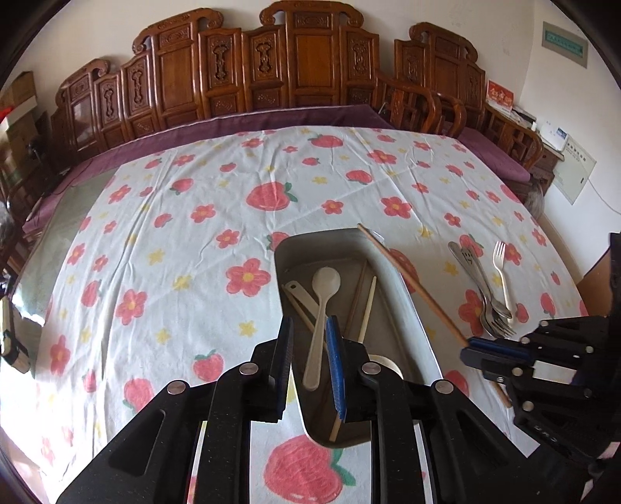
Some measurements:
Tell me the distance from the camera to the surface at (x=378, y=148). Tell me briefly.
I'd say 507 millimetres.
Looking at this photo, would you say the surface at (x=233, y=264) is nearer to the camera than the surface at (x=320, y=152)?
yep
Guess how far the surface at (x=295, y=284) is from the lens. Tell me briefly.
Roughly 269 millimetres from the viewpoint.
